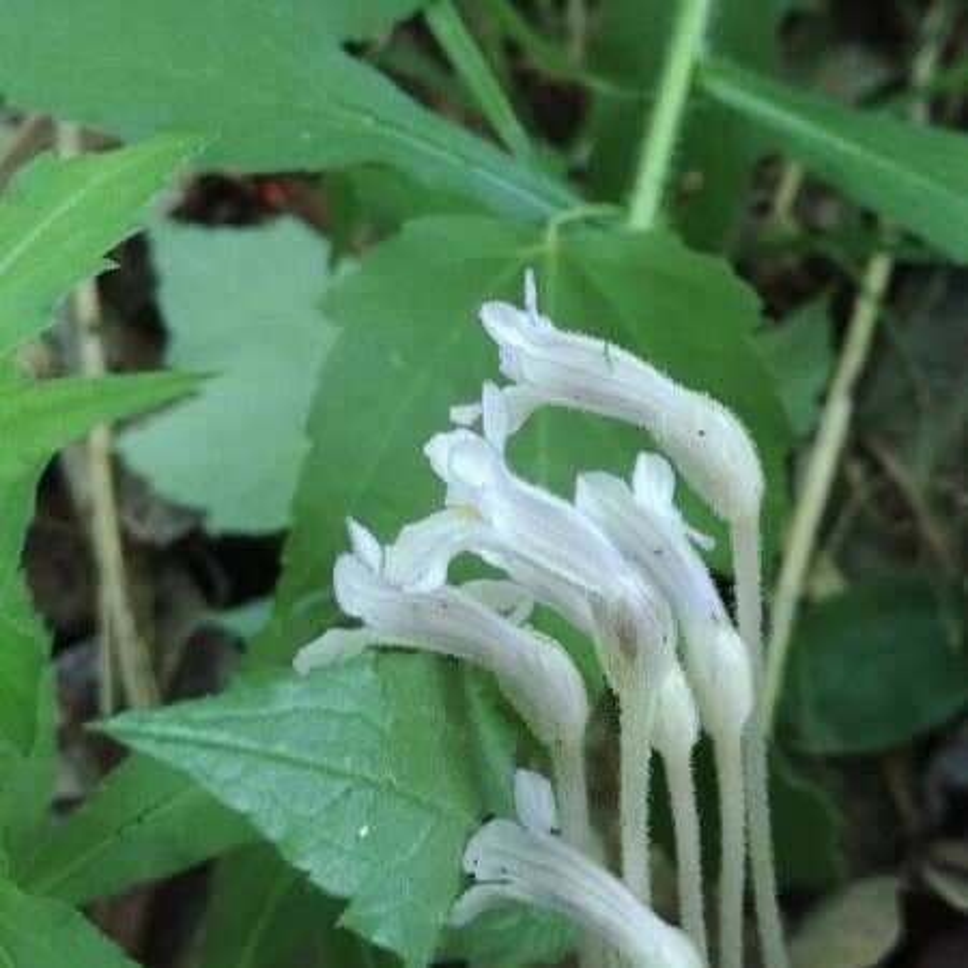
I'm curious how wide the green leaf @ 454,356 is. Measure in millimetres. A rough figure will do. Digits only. 39
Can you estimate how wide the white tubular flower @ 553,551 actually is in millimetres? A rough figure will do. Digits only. 6
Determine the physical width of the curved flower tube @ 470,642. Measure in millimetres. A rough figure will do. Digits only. 6
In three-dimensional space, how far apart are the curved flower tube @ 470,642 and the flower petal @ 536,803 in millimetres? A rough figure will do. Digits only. 13
